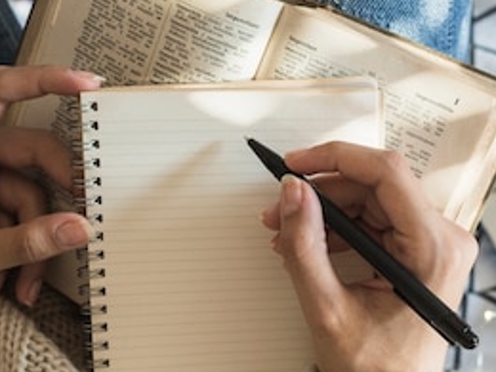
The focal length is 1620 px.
The depth of the black pen is 846 mm.
The z-distance from the camera to the spiral notebook is 892 mm.
The scene depth at the open book at x=248, y=39 is 917 mm.
In this image, the depth of pixel x=248, y=279 is roughly 898 mm.
The depth of pixel x=115, y=357 is 895 mm.
